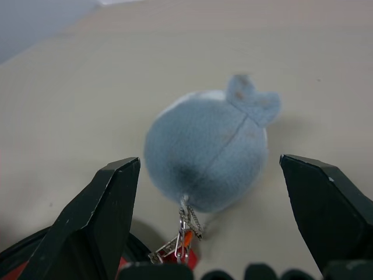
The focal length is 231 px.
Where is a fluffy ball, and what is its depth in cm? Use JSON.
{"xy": [207, 153], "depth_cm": 12.3}
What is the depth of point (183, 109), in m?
0.139
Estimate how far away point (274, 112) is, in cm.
14.1
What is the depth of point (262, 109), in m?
0.137
